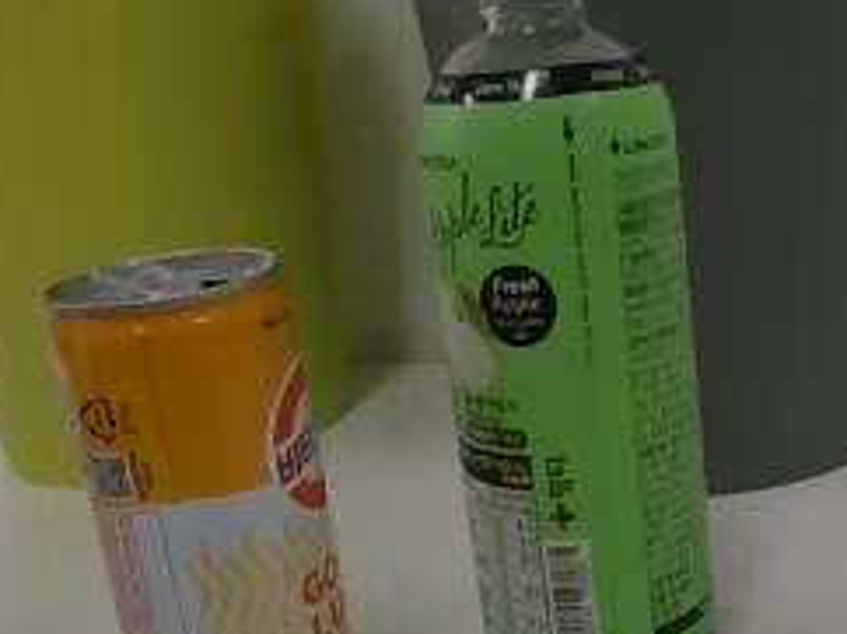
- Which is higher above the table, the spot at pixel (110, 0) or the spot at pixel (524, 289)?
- the spot at pixel (110, 0)
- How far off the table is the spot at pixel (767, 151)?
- 0.123 meters
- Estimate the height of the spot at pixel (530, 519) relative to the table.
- 0.062 meters
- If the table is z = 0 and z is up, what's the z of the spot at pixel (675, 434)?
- 0.077 meters
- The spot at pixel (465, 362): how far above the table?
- 0.102 meters
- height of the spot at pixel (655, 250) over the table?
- 0.124 meters
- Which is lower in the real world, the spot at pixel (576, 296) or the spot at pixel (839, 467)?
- the spot at pixel (839, 467)
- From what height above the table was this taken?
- 0.195 meters
